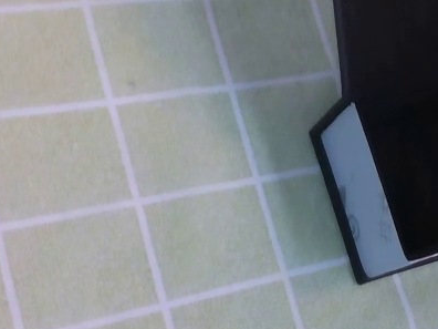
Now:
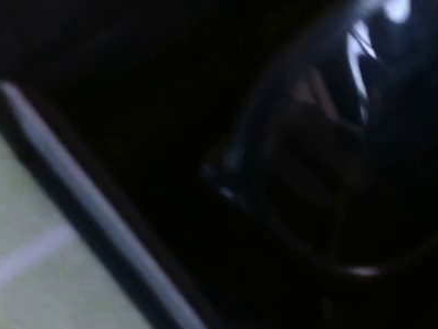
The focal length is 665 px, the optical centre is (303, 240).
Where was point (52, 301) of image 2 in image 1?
[310, 192]
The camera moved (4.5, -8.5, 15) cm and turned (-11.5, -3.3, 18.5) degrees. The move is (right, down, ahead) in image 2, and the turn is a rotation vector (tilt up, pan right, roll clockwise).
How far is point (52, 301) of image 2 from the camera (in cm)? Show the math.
Match in image 1: (310, 192)
Lens distortion: small
With the camera's turn undone = (310, 192) rotated by (11.5, 3.3, -18.5) degrees = (311, 50)
Disparity in x = 311 - 52 = 259 px
Pixels from centre = 311 - 303 = 8 px
Depth = (focal length * move right - pixels from centre * move ahead) / disparity = (665 * 4.5 - 8 * 15) / 259 = (2992.5 - 120) / 259 = 2872.5 / 259 = 11.1 cm
